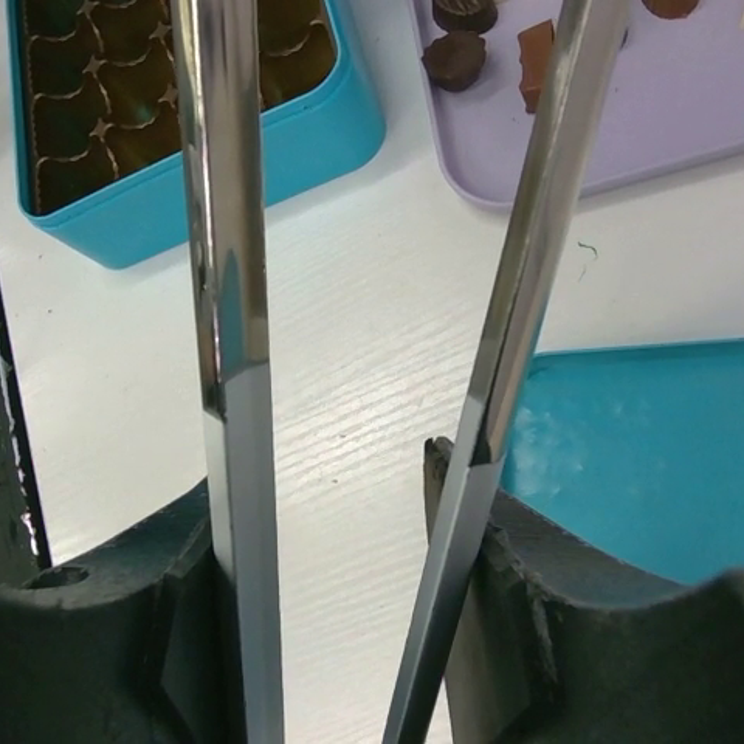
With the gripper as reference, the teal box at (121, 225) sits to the left.
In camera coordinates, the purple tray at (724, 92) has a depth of 28.5 centimetres.
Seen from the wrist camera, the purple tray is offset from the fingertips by 16.1 centimetres to the right.
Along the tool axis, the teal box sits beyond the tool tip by 19.2 centimetres.
